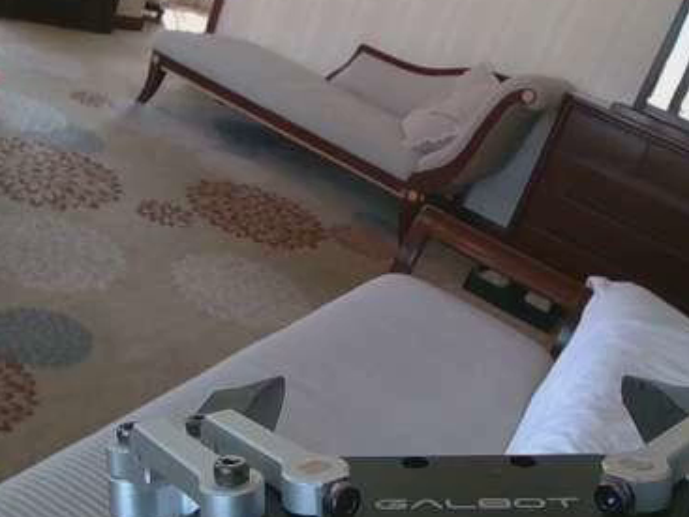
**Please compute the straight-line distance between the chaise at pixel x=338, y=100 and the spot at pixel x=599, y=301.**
7.1 feet

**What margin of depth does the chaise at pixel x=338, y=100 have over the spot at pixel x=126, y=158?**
1.7 feet

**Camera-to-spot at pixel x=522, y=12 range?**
11.4 feet

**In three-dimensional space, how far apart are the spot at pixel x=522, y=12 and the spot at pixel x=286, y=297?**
6.5 feet

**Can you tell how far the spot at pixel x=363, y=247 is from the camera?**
9.9 feet

